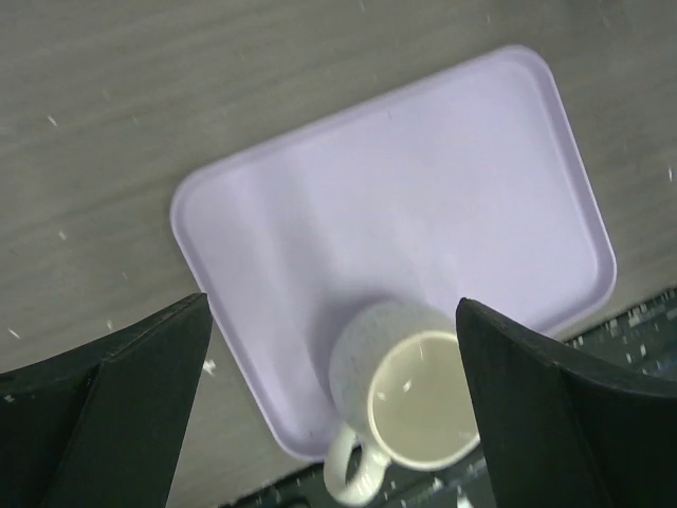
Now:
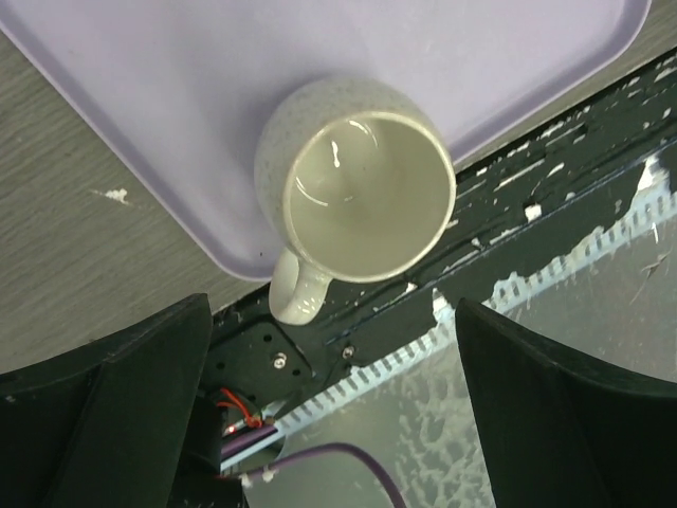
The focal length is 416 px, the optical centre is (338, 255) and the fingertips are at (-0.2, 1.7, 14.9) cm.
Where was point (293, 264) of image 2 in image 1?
[346, 446]
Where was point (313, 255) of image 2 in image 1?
[382, 437]
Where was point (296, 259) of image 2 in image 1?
[352, 442]
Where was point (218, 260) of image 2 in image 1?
[276, 435]
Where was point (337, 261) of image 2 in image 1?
[396, 446]
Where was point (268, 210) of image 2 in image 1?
[341, 395]
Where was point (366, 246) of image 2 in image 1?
[416, 435]
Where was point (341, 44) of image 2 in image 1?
[402, 275]
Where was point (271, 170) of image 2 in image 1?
[358, 365]
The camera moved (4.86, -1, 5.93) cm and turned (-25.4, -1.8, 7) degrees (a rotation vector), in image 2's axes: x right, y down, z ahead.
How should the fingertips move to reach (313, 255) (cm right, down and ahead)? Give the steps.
Match in image 1: (382, 437)
Lens distortion: small
Without the rotation = (382, 437) rotated by (25.4, 1.8, -7) degrees = (401, 236)
Disparity in x = 401 - 313 = 88 px
Pixels from centre = 401 - 338 = 63 px
Depth = (focal length * move right - pixels from centre * move ahead) / disparity = (416 * 4.86 - 63 * 5.93) / 88 = (2021.76 - 373.59) / 88 = 1648.17 / 88 = 18.7 cm
Right of the camera = (x - centre x) * depth / focal length = (313 - 338) * 18.7 / 416 = -1.1 cm
Down from the camera = (y - centre y) * depth / focal length = (255 - 255) * 18.7 / 416 = 0.0 cm
From the fingertips = (right, down, depth) - fingertips = (-1.1, 0.0, 18.7) - (-0.2, 1.7, 14.9) = (-0.9, -1.7, 3.8) cm
If I closed now, would that point be between the fingertips? no
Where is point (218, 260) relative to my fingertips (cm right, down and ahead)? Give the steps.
Match in image 1: (276, 435)
Lens distortion: small
Without the rotation = (276, 435) rotated by (25.4, 1.8, -7) degrees = (304, 245)
Disparity in x = 304 - 218 = 86 px
Pixels from centre = 304 - 338 = -34 px
Depth = (focal length * move right - pixels from centre * move ahead) / disparity = (416 * 4.86 - (-34) * 5.93) / 86 = (2021.76 - (-201.62)) / 86 = 2223.38 / 86 = 25.9 cm
Right of the camera = (x - centre x) * depth / focal length = (218 - 338) * 25.9 / 416 = -7.5 cm
Down from the camera = (y - centre y) * depth / focal length = (260 - 255) * 25.9 / 416 = 0.3 cm
From the fingertips = (right, down, depth) - fingertips = (-7.5, 0.3, 25.9) - (-0.2, 1.7, 14.9) = (-7.3, -1.4, 11.0) cm
If I closed now, would that point be between the fingertips? no
